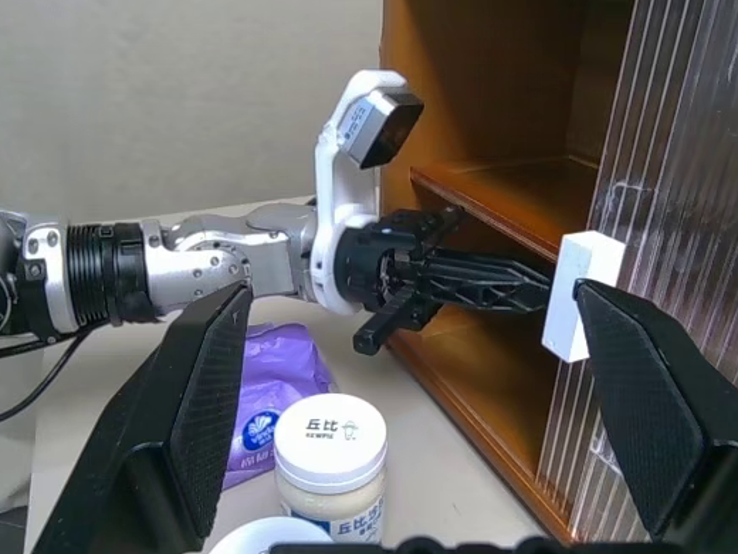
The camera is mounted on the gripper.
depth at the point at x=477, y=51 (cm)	37.8
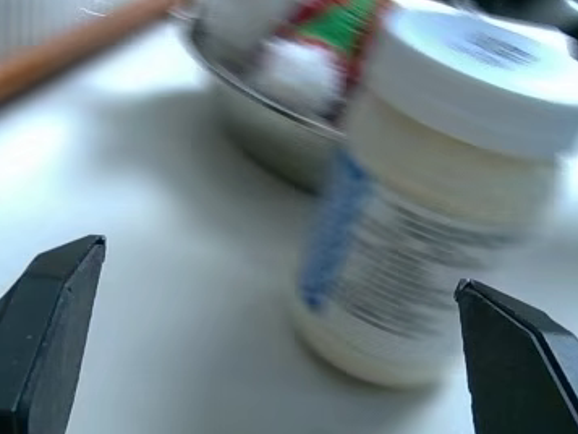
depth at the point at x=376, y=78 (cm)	20.1
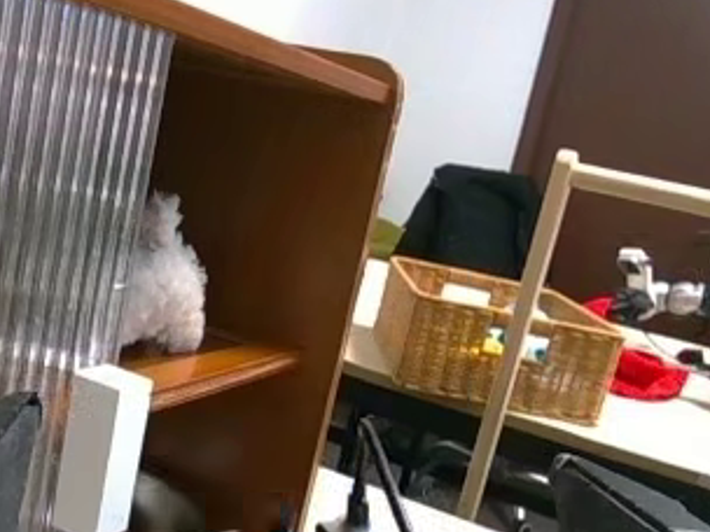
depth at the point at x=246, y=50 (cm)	35.7
